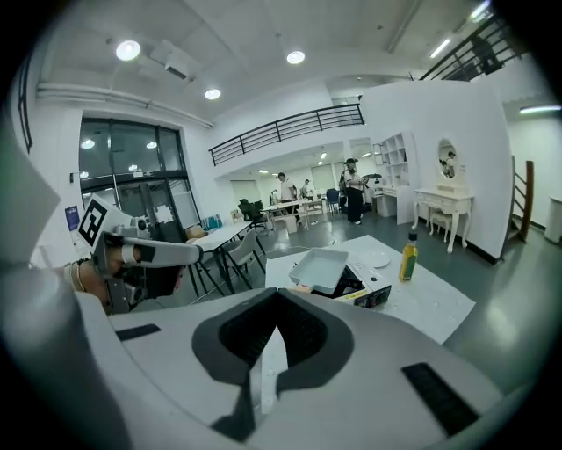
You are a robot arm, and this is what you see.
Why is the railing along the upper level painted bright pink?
The railing along the upper level isn't pink; it is black.
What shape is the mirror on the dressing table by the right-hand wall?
The mirror is oval.
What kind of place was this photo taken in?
It was taken indoors, in a large white room with a high ceiling and several tables.
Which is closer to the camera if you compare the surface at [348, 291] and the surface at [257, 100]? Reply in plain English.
Of the surface at [348, 291] and the surface at [257, 100], the camera is closer to the surface at [348, 291].
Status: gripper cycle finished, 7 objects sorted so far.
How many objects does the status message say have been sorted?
The status message says 7 objects have been sorted.
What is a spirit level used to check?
A spirit level is used to check whether a surface is perfectly horizontal or vertical.
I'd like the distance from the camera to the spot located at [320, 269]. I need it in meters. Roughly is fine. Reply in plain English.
The depth of the spot located at [320, 269] is 0.5m.
